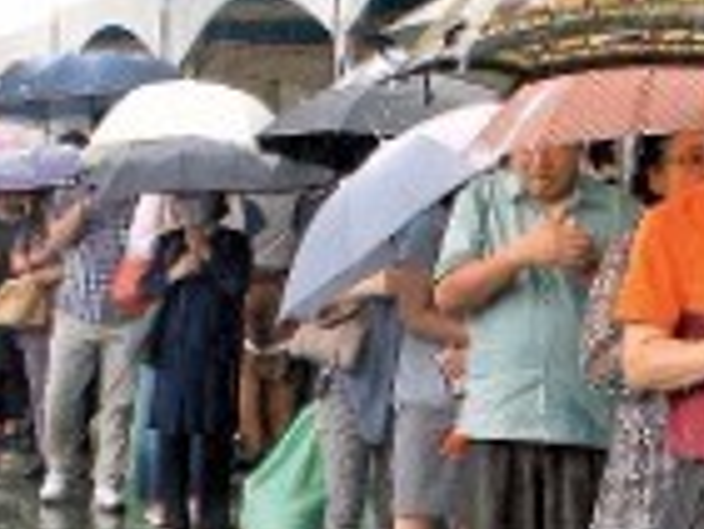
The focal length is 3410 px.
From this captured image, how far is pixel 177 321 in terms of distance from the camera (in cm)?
1383

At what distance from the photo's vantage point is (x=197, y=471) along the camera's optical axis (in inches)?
565

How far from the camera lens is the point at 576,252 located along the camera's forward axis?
845 centimetres

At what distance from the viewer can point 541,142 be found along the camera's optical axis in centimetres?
803

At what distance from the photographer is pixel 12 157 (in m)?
18.1

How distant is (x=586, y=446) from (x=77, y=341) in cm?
733

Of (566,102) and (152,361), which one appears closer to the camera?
(566,102)

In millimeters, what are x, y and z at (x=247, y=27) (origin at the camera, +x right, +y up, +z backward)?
(-743, 1693, -24559)

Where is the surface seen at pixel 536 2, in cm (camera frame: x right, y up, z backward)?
(40, 57, -745)

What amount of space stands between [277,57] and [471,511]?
1680 centimetres

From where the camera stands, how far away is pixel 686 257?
6.88 metres

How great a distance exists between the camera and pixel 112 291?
1469cm

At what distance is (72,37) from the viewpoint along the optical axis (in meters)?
22.9

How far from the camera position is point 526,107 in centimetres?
821

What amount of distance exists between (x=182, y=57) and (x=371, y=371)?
8.39m

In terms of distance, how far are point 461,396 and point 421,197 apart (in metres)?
0.55

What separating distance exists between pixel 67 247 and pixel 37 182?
893 mm

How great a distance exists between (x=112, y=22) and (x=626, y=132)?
13.1m

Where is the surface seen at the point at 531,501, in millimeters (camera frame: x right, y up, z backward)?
(446, -590, -8508)
